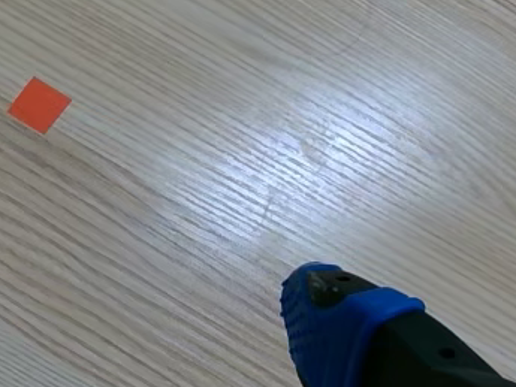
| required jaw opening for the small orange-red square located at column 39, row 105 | 0.019 m |
